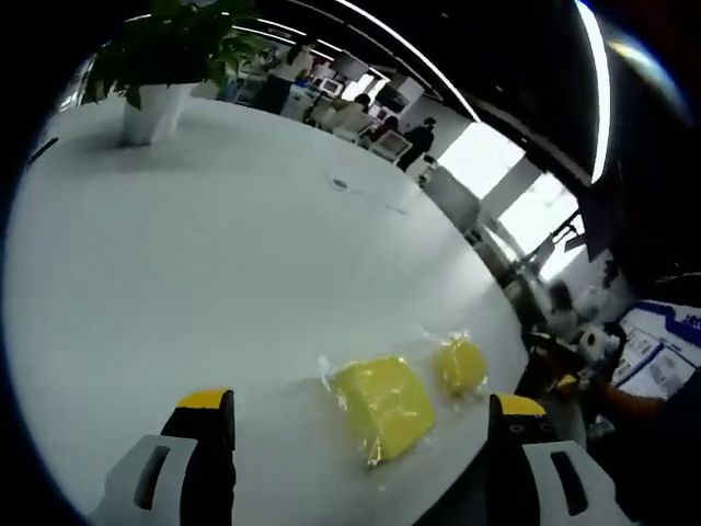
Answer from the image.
Camera distance of the spot at pixel 523,363?
=> 530 millimetres
How far away from the viewer does the spot at pixel 368,103 sit?
=> 2179 millimetres
Tell me the distance from the viewpoint to the spot at pixel 179,318.
=> 148 millimetres
Need to know if the spot at pixel 431,140 is further from the camera than the spot at pixel 434,201.
=> yes
How far back from the lens is the spot at pixel 437,330?
=> 359 millimetres
The spot at pixel 256,299: less than 100 millimetres from camera?
=> no
